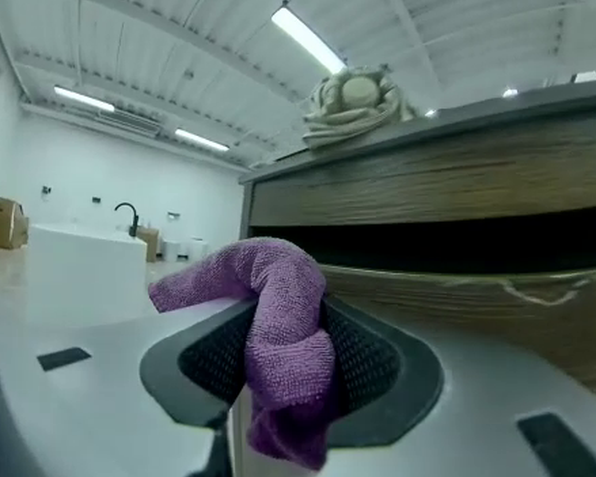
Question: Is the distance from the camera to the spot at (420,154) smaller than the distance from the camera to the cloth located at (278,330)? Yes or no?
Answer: no

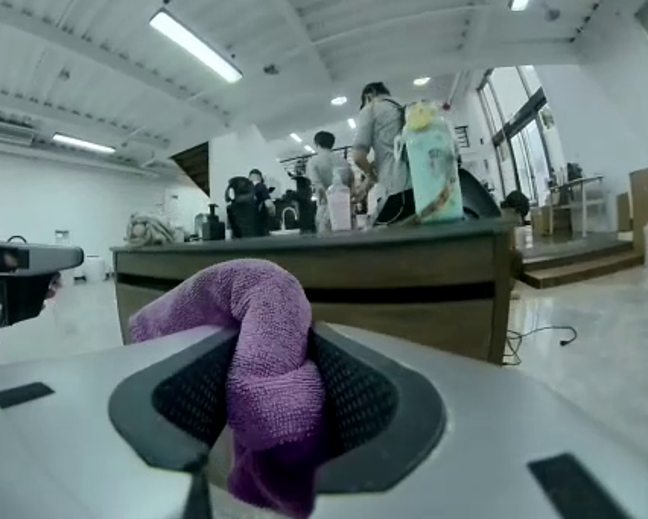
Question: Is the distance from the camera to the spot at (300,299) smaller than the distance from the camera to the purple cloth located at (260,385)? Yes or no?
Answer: no

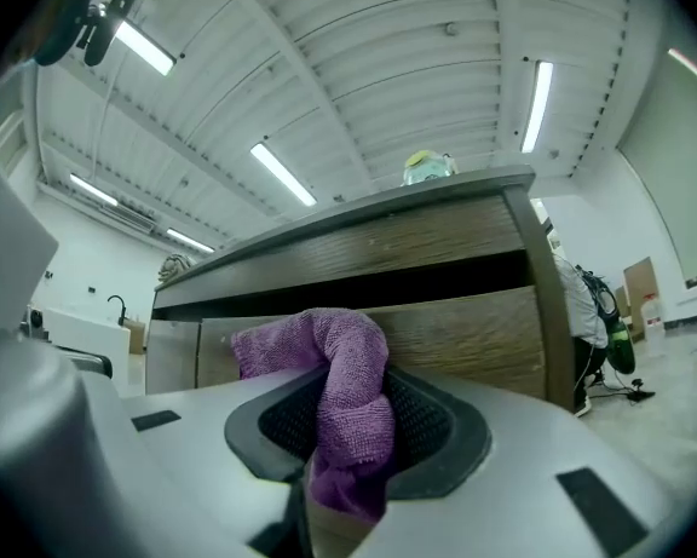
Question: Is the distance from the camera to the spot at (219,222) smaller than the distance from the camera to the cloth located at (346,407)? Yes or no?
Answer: no

